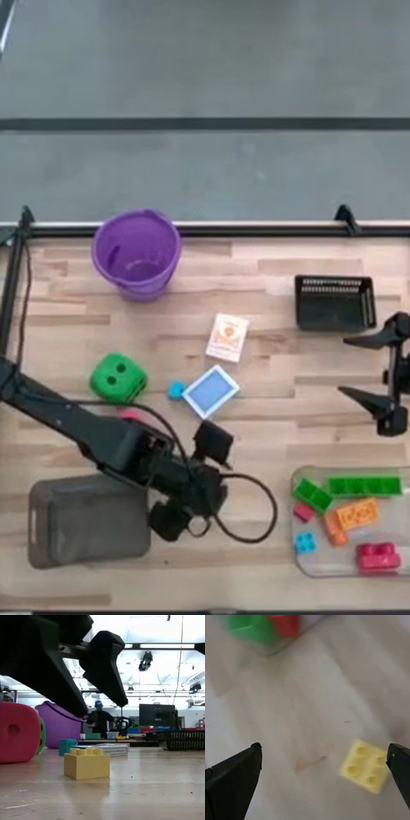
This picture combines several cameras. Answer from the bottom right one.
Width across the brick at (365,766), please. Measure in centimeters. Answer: For the brick at (365,766), the width is 4 cm.
